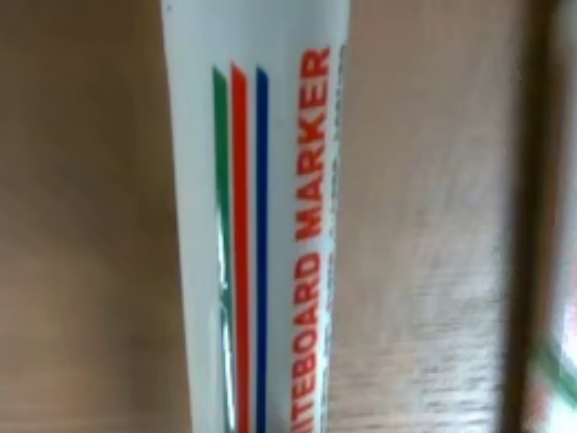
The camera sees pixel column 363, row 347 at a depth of 12 centimetres.
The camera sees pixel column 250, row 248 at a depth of 7 centimetres.
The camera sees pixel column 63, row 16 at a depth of 10 centimetres.
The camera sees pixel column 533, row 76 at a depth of 11 centimetres.
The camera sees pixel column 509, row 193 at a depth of 11 centimetres.
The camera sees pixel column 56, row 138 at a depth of 11 centimetres.
